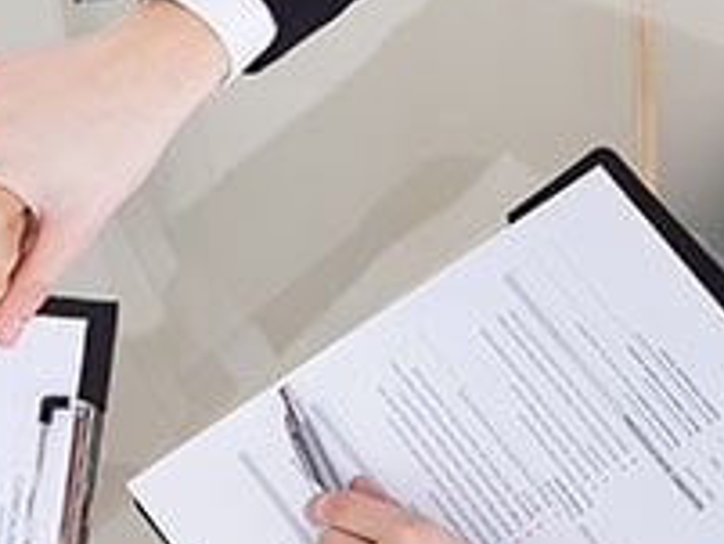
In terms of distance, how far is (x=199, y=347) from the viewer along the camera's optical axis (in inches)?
51.2

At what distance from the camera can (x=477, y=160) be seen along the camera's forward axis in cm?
136

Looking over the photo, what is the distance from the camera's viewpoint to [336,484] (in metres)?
1.20

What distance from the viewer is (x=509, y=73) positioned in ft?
4.54

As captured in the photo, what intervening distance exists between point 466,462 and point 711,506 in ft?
0.39

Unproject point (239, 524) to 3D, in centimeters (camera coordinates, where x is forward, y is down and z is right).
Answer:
(119, 13, -6)

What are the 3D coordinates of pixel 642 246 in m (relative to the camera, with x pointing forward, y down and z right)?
(1.23, -0.01, 0.14)

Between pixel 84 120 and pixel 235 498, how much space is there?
21cm

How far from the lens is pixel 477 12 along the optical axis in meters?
1.40

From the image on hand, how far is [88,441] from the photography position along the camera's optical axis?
47.2 inches

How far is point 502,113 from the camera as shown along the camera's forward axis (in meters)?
1.37

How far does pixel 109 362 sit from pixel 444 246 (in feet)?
0.73

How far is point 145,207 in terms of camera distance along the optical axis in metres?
1.33

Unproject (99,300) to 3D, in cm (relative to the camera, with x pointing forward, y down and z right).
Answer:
(126, 2, -14)

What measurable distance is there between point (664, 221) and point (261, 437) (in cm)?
24

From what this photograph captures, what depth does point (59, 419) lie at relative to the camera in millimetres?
1193

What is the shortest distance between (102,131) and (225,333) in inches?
6.4

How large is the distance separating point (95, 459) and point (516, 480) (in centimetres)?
22
